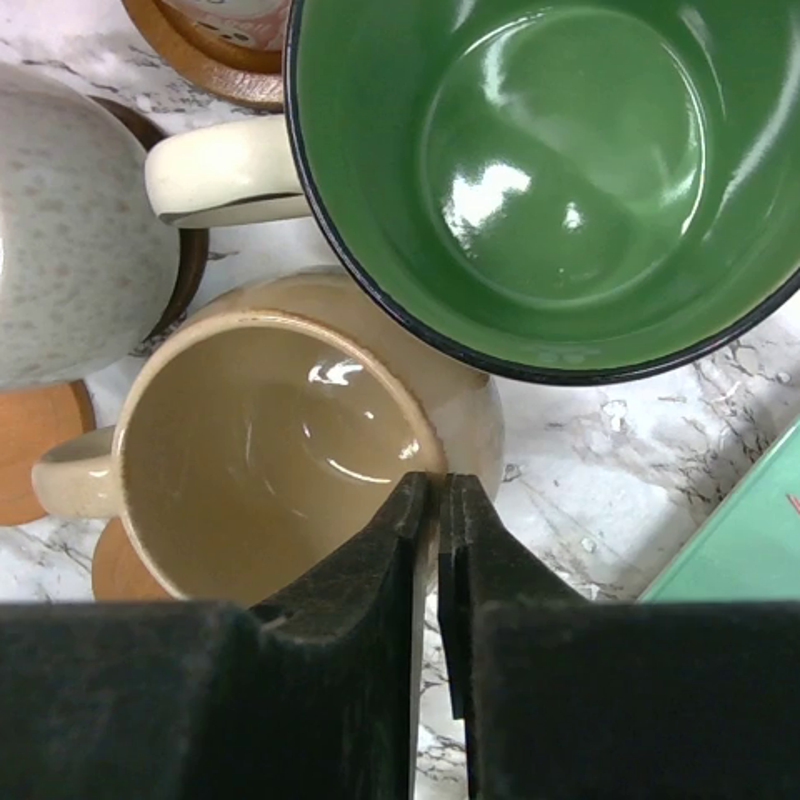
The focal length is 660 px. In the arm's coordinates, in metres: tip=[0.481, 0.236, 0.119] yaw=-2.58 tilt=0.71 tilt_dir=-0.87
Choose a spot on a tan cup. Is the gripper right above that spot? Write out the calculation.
Tan cup: at (277, 417)
Going straight down, the gripper lands at: (474, 406)
Error right in the image ≈ -0.058 m
Error up in the image ≈ 0.004 m
Image right, in the arm's axes = (cos(yaw), sin(yaw)) = (cos(-2.58), sin(-2.58)) = (-0.846, -0.533)
Image up, in the arm's axes = (-sin(yaw), cos(yaw)) = (0.533, -0.846)
Move = error right * image right + error up * image up = -0.058 * (-0.846, -0.533) + 0.004 * (0.533, -0.846) = (0.051, 0.028) m
New position = tip + move = (0.481, 0.236) + (0.051, 0.028) = (0.532, 0.264) m
Distance to move = sqrt(0.051^2 + 0.028^2) = 0.058 m
Lined up (within 0.02 m)? 0.058 >= 0.02, so no
